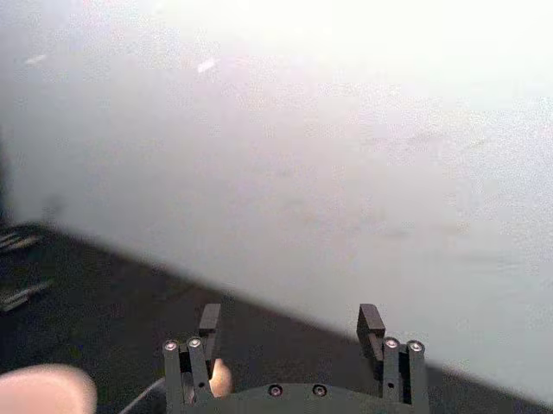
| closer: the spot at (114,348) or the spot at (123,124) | the spot at (114,348) |
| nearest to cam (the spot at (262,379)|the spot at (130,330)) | the spot at (262,379) |
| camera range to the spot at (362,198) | 42.6 cm |
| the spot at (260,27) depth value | 42.7 cm |
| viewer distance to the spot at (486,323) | 39.3 cm |
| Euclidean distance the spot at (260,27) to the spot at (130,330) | 44.4 cm |
